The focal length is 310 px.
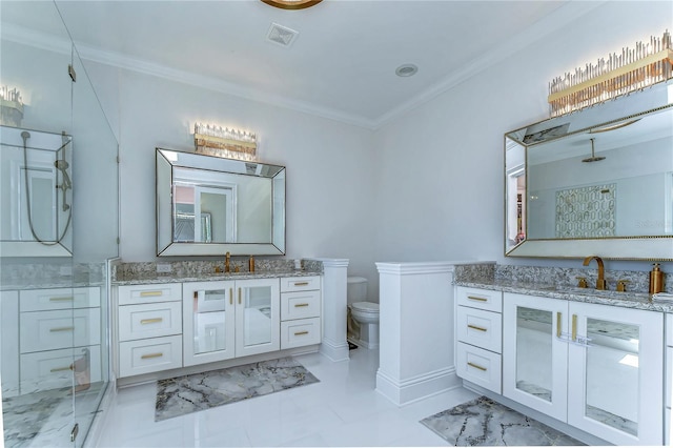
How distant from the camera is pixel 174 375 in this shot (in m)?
2.62

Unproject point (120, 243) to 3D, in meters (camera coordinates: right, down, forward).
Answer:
(-1.97, 0.18, 2.81)

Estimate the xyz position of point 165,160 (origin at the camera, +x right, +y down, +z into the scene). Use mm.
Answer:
(-1644, -612, 2977)

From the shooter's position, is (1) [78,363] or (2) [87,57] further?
(2) [87,57]

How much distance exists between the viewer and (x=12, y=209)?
1062mm

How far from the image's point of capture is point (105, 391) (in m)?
2.11

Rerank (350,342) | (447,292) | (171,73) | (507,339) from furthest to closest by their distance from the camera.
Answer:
(350,342) → (171,73) → (447,292) → (507,339)

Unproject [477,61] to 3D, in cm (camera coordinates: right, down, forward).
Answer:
(131, -150, 286)

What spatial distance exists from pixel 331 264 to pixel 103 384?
198cm

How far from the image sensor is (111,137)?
258 cm

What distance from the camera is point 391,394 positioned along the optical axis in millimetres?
2242

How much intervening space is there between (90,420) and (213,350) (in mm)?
975

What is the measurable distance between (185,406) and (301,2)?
2901 mm

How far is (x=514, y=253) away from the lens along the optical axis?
249 cm

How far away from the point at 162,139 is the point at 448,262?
2897 mm

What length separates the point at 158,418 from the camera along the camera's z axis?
1998mm

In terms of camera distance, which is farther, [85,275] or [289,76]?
[289,76]

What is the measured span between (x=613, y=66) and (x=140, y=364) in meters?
3.98

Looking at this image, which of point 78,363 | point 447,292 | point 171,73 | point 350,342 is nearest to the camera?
point 78,363

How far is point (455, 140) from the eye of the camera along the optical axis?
3.13 meters

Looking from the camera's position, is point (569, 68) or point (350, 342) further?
point (350, 342)

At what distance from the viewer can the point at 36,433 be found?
122 centimetres

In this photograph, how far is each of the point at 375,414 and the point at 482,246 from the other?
1.70m
